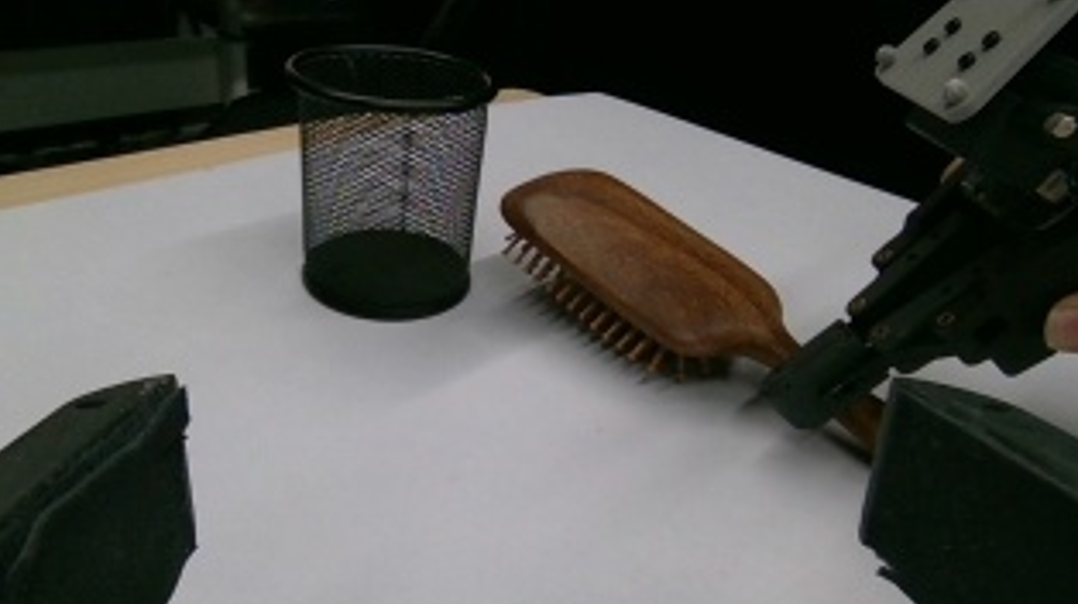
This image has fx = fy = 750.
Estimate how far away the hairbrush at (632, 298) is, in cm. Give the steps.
Actual size: about 6.6 cm
Edge pixels: (601, 344), (683, 225)
Size in the image = sqrt((683 - 601)^2 + (344 - 225)^2) = 145 px
Distance = focal length * actual size / size in the image = 750 * 6.6 / 145 = 34.1 cm
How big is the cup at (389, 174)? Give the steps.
Actual size: about 12.7 cm
Edge pixels: (389, 46), (389, 317)
Size in the image = 317 - 46 = 271 px
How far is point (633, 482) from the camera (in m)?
0.28
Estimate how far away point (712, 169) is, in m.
0.56
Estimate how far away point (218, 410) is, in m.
0.28
